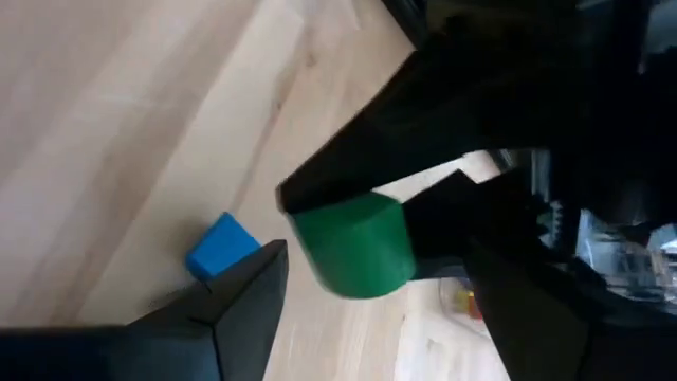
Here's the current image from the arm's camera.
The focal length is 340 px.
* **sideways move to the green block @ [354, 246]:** 0.3 in to the left
